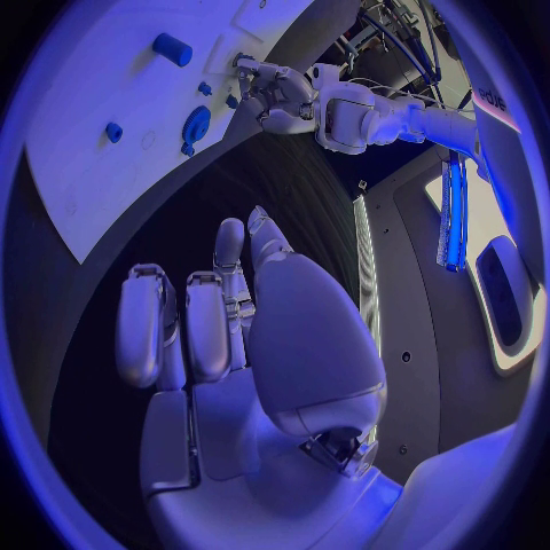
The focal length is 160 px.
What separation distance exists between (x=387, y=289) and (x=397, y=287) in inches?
4.31

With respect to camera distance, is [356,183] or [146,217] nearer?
[146,217]

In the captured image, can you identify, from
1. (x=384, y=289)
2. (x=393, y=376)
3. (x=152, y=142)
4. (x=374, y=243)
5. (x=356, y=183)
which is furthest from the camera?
(x=356, y=183)

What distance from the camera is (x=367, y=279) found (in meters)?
1.76

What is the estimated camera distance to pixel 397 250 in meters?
1.56

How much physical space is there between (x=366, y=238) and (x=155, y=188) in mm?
2570

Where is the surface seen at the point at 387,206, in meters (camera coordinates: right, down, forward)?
(1.904, -0.905, 2.005)

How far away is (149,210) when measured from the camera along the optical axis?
0.26 m

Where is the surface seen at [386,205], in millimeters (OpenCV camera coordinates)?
(1911, -933, 2037)

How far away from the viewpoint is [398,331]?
1146mm

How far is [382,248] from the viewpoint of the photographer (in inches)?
70.34

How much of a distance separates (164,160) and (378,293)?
6.478 ft

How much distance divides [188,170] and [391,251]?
2.18 metres

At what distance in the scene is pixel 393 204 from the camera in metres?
1.91

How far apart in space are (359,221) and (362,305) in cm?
143.8

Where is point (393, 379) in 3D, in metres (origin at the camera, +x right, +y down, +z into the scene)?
(1.060, 0.720, 0.974)

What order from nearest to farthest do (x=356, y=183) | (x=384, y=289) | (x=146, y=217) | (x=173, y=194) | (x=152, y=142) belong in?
(x=152, y=142) < (x=146, y=217) < (x=173, y=194) < (x=384, y=289) < (x=356, y=183)

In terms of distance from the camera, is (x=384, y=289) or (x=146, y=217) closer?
(x=146, y=217)

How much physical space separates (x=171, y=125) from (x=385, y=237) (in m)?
2.43

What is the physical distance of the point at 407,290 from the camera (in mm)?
1247

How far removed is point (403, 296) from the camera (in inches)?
49.35

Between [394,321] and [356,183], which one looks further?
[356,183]

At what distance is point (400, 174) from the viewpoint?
200.6 centimetres
